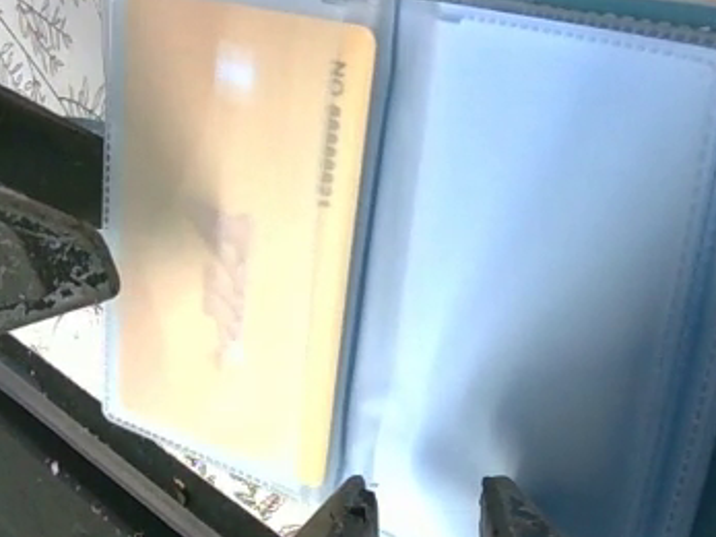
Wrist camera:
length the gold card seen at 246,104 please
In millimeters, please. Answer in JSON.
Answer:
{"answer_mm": 87}
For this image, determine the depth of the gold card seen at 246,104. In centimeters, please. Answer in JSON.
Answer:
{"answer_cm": 16.0}
